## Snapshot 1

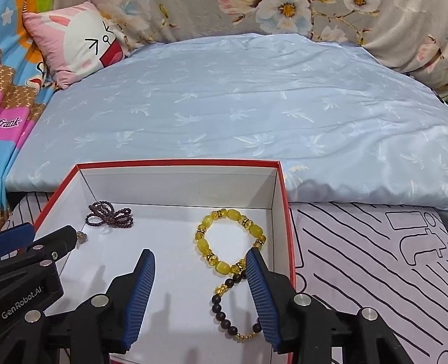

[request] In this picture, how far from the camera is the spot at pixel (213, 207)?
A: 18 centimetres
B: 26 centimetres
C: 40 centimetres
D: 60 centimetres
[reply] B: 26 centimetres
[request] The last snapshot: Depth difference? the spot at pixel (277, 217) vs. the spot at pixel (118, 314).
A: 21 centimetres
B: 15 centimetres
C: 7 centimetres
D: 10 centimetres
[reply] B: 15 centimetres
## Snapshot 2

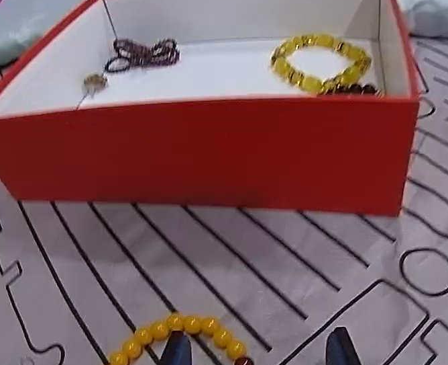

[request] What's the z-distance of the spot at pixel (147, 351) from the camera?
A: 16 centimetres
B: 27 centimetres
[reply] A: 16 centimetres
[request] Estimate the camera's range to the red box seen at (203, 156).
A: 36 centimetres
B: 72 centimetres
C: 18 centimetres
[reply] C: 18 centimetres
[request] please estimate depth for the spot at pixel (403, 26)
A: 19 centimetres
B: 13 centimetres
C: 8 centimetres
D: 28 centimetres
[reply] A: 19 centimetres
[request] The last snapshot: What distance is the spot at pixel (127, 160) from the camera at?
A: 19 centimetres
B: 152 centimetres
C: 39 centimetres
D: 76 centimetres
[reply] A: 19 centimetres
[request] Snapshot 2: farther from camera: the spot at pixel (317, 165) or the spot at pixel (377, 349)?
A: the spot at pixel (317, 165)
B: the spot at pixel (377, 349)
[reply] A: the spot at pixel (317, 165)
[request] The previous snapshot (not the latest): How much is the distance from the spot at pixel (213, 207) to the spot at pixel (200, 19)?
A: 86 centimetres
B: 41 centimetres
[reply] A: 86 centimetres
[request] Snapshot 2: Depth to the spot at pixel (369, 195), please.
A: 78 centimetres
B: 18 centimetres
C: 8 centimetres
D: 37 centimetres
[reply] B: 18 centimetres
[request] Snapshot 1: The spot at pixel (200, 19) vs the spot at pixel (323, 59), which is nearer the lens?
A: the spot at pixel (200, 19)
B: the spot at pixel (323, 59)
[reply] B: the spot at pixel (323, 59)
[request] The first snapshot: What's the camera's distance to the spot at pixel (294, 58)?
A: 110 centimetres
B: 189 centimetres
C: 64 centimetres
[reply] C: 64 centimetres
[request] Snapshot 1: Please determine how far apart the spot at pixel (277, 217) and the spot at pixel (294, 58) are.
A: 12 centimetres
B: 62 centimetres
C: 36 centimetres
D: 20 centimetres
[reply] B: 62 centimetres
